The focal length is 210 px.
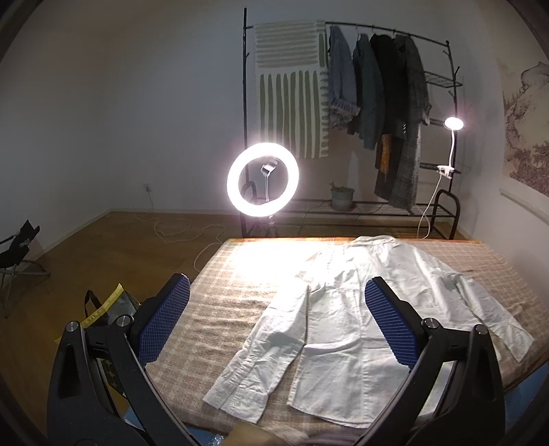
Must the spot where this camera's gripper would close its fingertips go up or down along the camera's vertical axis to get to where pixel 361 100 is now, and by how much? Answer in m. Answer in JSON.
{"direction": "up", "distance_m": 0.607}

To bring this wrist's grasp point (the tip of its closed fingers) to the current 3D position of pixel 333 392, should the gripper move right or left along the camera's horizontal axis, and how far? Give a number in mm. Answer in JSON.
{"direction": "right", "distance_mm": 97}

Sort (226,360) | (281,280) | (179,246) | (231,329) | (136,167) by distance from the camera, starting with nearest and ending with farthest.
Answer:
1. (226,360)
2. (231,329)
3. (281,280)
4. (179,246)
5. (136,167)

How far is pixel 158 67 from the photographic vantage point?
141.3 cm

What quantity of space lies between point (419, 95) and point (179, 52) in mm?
1926

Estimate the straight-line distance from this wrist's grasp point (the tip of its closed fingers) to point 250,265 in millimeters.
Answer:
533

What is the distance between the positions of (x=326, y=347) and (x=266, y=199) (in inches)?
21.22

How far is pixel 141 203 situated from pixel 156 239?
2.725ft

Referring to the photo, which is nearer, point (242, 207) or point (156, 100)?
point (242, 207)

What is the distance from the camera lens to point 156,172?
182.8 cm

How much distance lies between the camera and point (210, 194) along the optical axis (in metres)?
1.802

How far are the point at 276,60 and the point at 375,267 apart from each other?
1191mm

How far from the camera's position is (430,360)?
0.045 m

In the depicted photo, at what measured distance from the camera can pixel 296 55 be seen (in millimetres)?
962

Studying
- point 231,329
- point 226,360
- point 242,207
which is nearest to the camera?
point 226,360

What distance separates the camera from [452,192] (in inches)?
55.45

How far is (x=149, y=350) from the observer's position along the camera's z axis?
0.063m

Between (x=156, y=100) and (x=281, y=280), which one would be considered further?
(x=156, y=100)

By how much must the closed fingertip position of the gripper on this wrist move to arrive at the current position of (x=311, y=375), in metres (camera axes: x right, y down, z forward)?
(0.063, 0.241, 0.160)

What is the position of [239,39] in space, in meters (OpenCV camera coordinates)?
(-0.285, -1.446, 1.240)

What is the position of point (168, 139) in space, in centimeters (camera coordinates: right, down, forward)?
(-97.7, -71.9, 167.9)

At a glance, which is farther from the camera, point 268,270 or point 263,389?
point 268,270

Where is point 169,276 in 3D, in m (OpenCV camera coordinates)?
(-0.616, 0.340, 1.098)

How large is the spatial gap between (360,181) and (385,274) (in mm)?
1225

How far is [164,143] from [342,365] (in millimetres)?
2049

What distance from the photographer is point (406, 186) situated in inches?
37.47

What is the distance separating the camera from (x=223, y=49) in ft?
4.235
